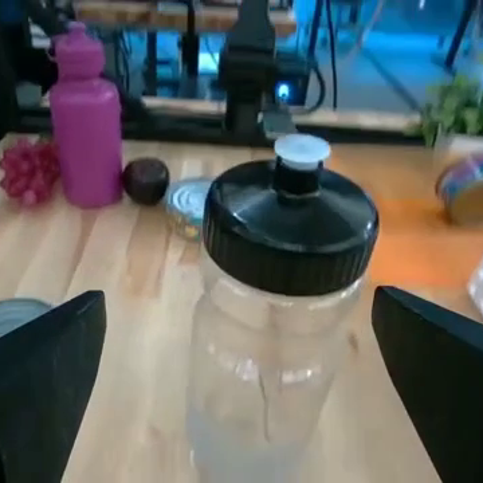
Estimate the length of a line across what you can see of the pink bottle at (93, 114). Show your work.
Actual size ≈ 7.1 cm
Edges: (51, 116), (120, 114)
Size in pixels = √((120 - 51)² + (116 - 114)²) = 69 px
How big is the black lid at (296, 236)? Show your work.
Actual size ≈ 6.1 cm
Edges: (241, 165), (338, 289)
Size in pixels = √((338 - 241)² + (289 - 165)²) = 157 px
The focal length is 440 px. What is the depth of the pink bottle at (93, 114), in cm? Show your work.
Distance = focal length × actual size / size in pixels = 440 × 7.1 / 69 = 45.3 cm
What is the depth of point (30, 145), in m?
0.529
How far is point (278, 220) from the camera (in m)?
0.151
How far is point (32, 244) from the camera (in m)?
0.455
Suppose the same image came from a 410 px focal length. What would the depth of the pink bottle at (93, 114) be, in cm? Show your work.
Distance = focal length × actual size / size in pixels = 410 × 7.1 / 69 = 42.2 cm
